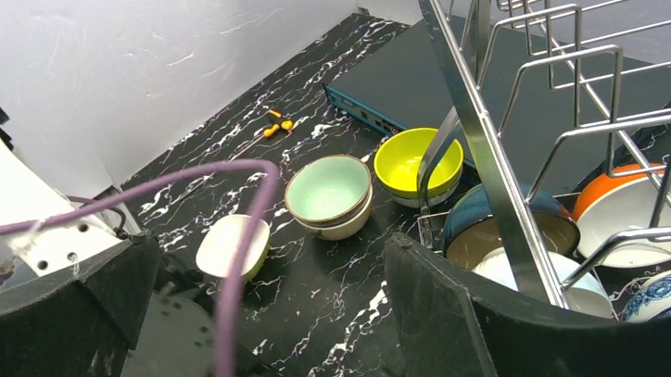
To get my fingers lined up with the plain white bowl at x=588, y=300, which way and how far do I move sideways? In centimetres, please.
24.6 centimetres to the right
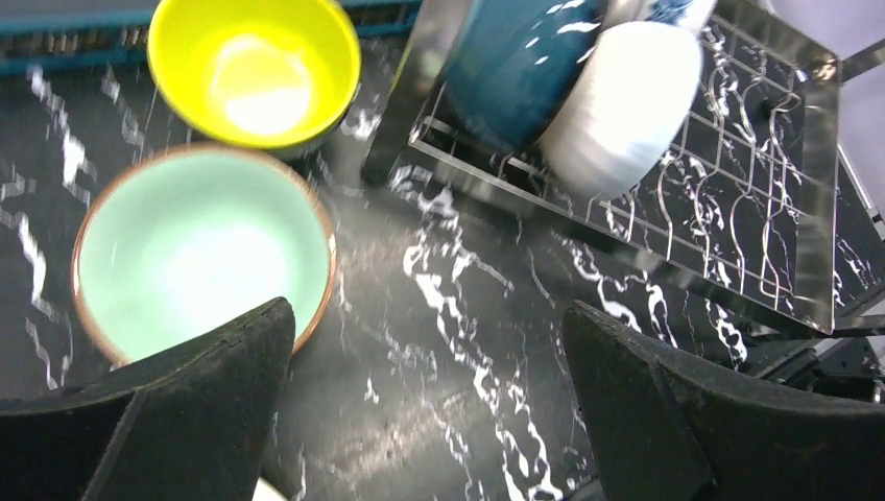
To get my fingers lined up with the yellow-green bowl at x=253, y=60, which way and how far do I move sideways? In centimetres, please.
11.7 centimetres to the left
